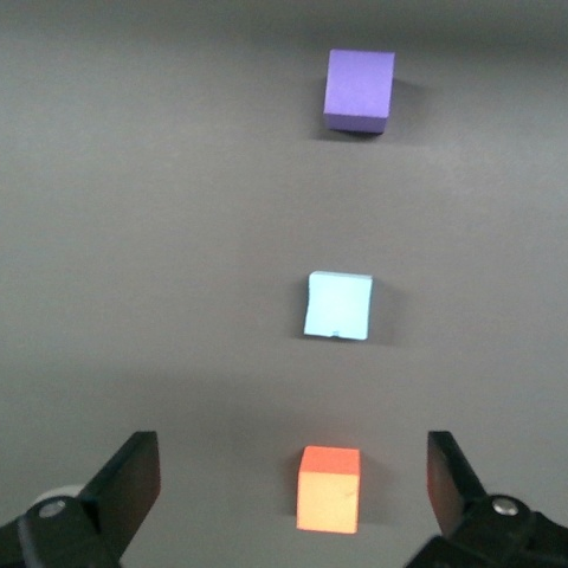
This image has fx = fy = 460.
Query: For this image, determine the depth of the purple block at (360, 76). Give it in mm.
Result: 436 millimetres
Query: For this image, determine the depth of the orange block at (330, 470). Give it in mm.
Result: 480 millimetres
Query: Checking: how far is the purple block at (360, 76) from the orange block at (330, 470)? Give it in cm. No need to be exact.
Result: 40 centimetres
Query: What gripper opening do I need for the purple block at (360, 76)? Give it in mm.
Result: 60 millimetres
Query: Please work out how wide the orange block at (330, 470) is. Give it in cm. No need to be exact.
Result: 6 centimetres
